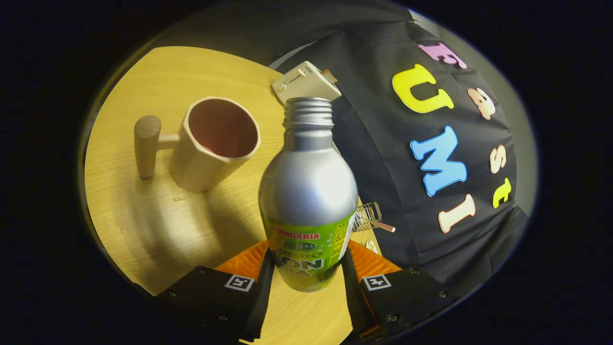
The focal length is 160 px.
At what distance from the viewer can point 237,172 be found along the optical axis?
25.7 centimetres

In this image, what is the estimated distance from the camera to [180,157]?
127 mm

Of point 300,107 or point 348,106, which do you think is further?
point 348,106

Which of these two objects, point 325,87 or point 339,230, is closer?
point 339,230

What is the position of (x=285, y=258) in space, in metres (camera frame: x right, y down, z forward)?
(-0.018, 0.064, 0.097)

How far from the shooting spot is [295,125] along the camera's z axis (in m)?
0.07

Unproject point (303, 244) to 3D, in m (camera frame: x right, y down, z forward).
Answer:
(-0.004, 0.043, 0.084)

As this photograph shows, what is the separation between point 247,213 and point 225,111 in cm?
17.9

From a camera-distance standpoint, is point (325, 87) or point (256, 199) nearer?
point (256, 199)

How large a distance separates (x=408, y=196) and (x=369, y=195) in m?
0.21

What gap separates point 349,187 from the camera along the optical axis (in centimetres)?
8.5

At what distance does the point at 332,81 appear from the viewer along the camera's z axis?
19.36 inches

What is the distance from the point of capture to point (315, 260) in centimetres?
9.3

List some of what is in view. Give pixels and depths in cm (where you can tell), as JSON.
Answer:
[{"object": "small wire coil", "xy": [368, 216]}, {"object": "pale square coaster", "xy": [306, 82], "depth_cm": 39.2}, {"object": "wooden peg handle", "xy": [146, 143]}, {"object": "silver metal bottle", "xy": [307, 182], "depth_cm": 7.5}, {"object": "round wooden table", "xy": [158, 225]}, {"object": "beige faceted cup", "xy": [210, 143], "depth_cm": 20.5}]

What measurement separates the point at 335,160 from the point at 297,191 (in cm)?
2.9

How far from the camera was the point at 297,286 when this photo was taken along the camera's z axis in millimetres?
120

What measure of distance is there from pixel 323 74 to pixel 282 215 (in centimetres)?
56.7

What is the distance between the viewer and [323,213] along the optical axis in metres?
0.08
